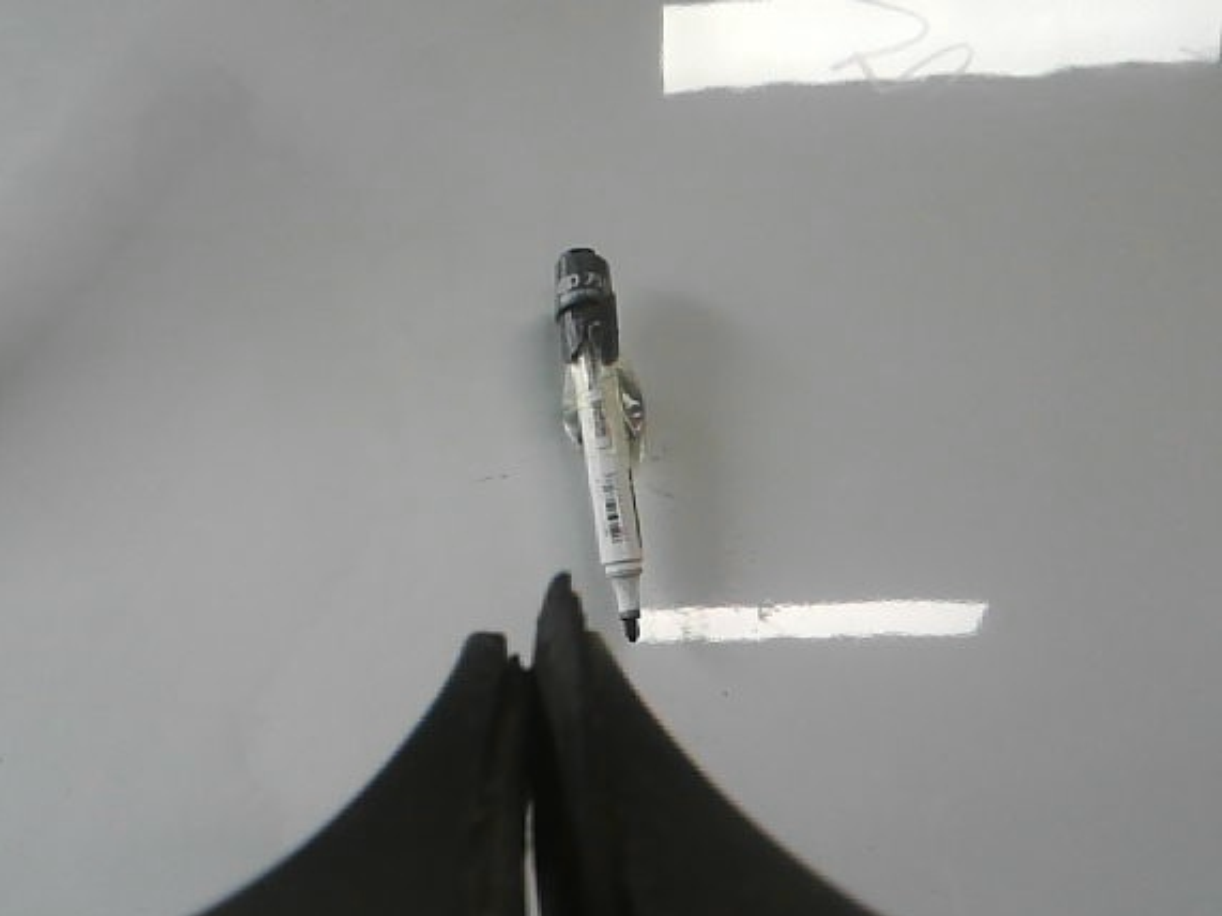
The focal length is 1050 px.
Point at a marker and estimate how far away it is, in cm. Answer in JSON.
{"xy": [602, 471], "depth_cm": 34.8}
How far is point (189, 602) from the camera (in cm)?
36.7
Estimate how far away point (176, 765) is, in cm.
35.5
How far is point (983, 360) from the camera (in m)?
0.378
